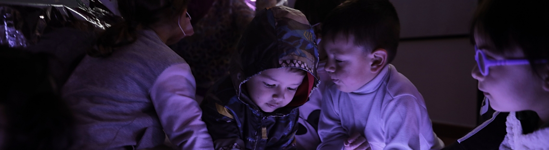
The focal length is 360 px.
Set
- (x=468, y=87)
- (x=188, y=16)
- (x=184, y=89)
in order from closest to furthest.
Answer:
1. (x=184, y=89)
2. (x=188, y=16)
3. (x=468, y=87)

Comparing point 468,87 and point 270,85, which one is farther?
point 468,87

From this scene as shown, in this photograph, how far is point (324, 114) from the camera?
132cm

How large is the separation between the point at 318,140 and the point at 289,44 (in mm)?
550

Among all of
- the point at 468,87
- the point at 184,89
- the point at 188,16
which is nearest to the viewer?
the point at 184,89

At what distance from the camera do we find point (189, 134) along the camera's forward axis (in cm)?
100

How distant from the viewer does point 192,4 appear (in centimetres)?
151

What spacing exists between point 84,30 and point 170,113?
20.2 inches

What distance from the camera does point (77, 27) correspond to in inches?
49.2

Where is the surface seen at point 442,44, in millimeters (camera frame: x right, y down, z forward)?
(1081, -198, 2299)

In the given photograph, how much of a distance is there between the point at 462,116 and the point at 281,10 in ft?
5.86

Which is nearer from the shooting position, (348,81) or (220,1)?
(348,81)

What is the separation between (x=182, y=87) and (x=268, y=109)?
27 cm

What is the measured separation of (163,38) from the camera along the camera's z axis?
118 centimetres

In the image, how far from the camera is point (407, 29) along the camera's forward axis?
2.51m

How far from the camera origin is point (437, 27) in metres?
2.33

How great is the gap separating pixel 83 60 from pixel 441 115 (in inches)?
85.9

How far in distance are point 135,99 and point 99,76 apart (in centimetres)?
11

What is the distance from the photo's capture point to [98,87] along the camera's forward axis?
0.96m

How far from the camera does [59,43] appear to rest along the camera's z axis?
3.84 feet

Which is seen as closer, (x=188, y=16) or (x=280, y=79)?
(x=280, y=79)

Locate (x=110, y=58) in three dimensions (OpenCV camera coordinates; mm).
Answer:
(-459, -46, 1002)

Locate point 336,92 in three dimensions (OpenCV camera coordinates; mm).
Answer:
(223, 64, 1280)
